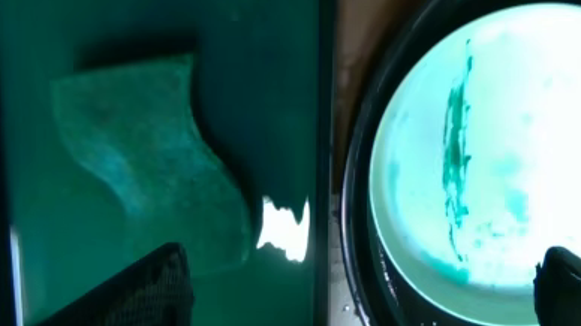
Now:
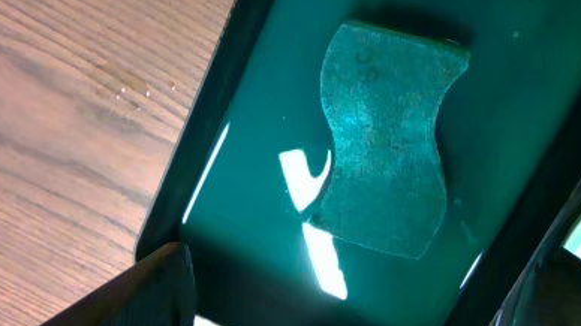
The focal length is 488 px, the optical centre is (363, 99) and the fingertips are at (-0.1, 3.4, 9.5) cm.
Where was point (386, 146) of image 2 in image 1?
[151, 175]
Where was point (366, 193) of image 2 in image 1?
[155, 227]
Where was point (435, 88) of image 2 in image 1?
[171, 102]
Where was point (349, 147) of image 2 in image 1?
[127, 190]
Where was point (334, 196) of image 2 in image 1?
[133, 243]
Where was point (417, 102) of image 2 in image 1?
[160, 122]
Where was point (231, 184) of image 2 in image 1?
[50, 275]
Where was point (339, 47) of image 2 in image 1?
[62, 105]
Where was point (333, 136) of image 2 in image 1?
[111, 187]
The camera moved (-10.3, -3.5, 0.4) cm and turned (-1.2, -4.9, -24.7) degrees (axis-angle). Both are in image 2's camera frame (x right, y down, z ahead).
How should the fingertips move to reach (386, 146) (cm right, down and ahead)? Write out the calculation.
Same point in image 1: (151, 175)
Lens distortion: small
Corrected for the turn = (151, 175) rotated by (1.2, 4.9, 24.7) degrees = (188, 79)
Parallax in x = 188 - 386 = -198 px
Pixels from centre = 188 - 363 = -175 px
Depth = (focal length · move right - pixels from centre · move ahead) / parallax = (488 · (-10.3) - (-175) · 0.4) / (-198) = (-5026.4 - (-70)) / (-198) = -4956.4 / (-198) = 25.0 cm
Right of the camera = (x - centre x) · depth / focal length = (386 - 363) · 25.0 / 488 = 1.2 cm
Down from the camera = (y - centre y) · depth / focal length = (146 - 99) · 25.0 / 488 = 2.4 cm
Offset = (right, down, depth) - fingertips = (1.2, 2.4, 25.0) - (-0.1, 3.4, 9.5) = (1.3, -1.0, 15.5) cm
Would closing now pinch that exact spot? no
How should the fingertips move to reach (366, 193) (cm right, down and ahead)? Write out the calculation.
Same point in image 1: (155, 227)
Lens distortion: small
Corrected for the turn = (155, 227) rotated by (1.2, 4.9, 24.7) degrees = (172, 126)
Parallax in x = 172 - 366 = -194 px
Pixels from centre = 172 - 363 = -191 px
Depth = (focal length · move right - pixels from centre · move ahead) / parallax = (488 · (-10.3) - (-191) · 0.4) / (-194) = (-5026.4 - (-76.4)) / (-194) = -4950 / (-194) = 25.5 cm
Right of the camera = (x - centre x) · depth / focal length = (366 - 363) · 25.5 / 488 = 0.2 cm
Down from the camera = (y - centre y) · depth / focal length = (193 - 99) · 25.5 / 488 = 4.9 cm
Offset = (right, down, depth) - fingertips = (0.2, 4.9, 25.5) - (-0.1, 3.4, 9.5) = (0.3, 1.5, 16.0) cm
Would closing now pinch that exact spot? no
